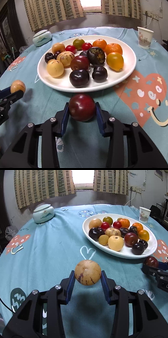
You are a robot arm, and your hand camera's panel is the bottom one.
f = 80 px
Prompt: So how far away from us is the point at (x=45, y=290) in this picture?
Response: The camera is 13.6 cm from the point at (x=45, y=290).

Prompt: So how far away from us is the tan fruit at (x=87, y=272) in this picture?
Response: The camera is 10.7 cm from the tan fruit at (x=87, y=272).

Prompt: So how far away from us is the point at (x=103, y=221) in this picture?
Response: The camera is 26.5 cm from the point at (x=103, y=221).

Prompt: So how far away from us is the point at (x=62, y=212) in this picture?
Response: The camera is 42.6 cm from the point at (x=62, y=212).

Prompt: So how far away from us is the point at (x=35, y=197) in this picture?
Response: The camera is 70.9 cm from the point at (x=35, y=197).

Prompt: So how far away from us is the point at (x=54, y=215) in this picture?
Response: The camera is 41.3 cm from the point at (x=54, y=215).

